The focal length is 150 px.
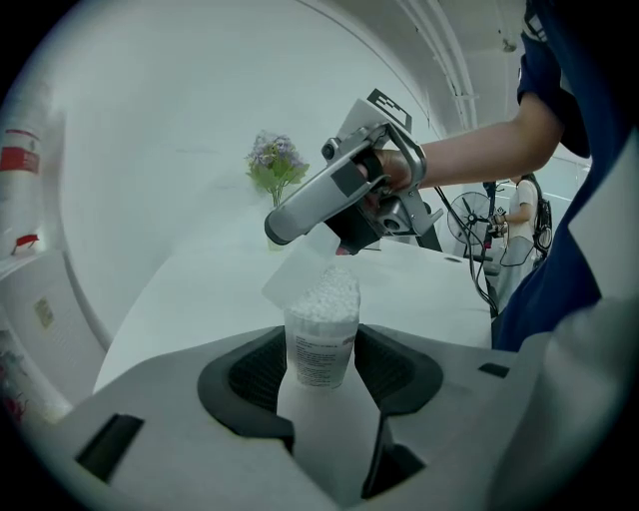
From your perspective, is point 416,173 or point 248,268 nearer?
point 416,173

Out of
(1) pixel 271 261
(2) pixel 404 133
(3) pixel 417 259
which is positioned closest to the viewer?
(2) pixel 404 133

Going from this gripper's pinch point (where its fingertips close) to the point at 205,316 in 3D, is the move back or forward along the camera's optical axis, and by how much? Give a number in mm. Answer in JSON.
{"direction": "forward", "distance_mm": 46}

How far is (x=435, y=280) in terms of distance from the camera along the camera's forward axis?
0.297 meters

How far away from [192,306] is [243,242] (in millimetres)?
349

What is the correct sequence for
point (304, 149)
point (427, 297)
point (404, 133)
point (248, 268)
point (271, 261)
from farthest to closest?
point (304, 149), point (271, 261), point (248, 268), point (427, 297), point (404, 133)

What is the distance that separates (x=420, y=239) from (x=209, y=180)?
1.269 m

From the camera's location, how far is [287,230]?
0.328 ft

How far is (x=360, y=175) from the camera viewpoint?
0.326 ft

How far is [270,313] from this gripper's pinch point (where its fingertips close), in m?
0.106

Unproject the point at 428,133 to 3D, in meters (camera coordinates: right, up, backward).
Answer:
(1.331, 1.499, -1.317)

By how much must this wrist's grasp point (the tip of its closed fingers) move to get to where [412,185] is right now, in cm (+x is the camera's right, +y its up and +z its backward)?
(7.3, 11.5, -0.4)

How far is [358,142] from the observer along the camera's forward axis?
10.9cm

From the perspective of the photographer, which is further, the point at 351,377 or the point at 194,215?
the point at 194,215

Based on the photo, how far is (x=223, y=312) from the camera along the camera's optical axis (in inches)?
6.68

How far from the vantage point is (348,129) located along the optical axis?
124 mm

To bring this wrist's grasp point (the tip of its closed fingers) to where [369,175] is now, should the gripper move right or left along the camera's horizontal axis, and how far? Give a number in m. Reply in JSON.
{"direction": "right", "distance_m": 0.032}

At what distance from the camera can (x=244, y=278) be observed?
0.265 meters

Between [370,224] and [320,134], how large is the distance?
634mm

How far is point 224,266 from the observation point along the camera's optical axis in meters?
0.307

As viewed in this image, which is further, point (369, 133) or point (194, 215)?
point (194, 215)

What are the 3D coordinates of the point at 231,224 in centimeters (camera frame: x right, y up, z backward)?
(-29.5, 10.0, -44.9)

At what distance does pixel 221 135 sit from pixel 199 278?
442 millimetres

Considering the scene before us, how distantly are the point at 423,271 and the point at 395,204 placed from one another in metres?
0.308

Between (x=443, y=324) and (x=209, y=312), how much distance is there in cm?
31.4

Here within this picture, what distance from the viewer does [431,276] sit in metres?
0.319

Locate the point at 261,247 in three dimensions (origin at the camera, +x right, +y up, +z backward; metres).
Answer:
(-0.198, 0.025, -0.479)
